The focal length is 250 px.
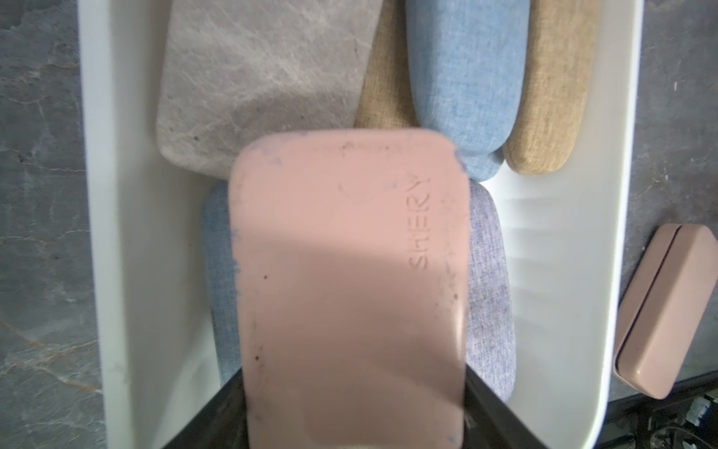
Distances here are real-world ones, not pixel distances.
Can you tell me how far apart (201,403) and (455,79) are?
6.98 inches

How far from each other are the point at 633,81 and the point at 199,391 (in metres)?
0.279

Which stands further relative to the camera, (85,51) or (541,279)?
(541,279)

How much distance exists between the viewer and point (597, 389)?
156 millimetres

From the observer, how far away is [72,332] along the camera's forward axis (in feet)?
0.442

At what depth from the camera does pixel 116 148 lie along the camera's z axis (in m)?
0.077

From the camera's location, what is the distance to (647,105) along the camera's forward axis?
25.7 centimetres

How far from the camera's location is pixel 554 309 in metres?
0.185

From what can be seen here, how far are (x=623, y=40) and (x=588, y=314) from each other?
156mm

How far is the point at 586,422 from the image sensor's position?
6.23 inches

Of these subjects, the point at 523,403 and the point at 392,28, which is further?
the point at 523,403

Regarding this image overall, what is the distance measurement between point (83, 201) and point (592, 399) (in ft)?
1.036

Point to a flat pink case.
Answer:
(350,272)

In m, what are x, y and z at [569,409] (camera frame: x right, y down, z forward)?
(0.142, 0.114, 0.167)

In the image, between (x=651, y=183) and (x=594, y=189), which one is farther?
(x=651, y=183)

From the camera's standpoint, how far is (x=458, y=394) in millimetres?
72

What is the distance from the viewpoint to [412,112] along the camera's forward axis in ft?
0.445

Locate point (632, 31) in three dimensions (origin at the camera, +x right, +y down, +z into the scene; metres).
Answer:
(0.157, -0.104, 0.142)
